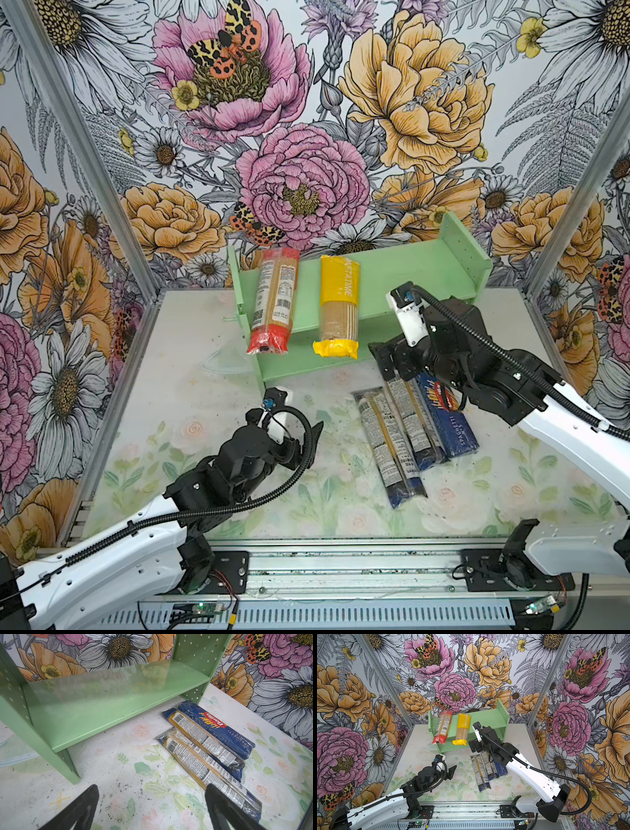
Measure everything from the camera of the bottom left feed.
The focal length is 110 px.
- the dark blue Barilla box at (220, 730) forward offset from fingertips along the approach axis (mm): 257
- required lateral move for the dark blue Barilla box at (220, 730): right
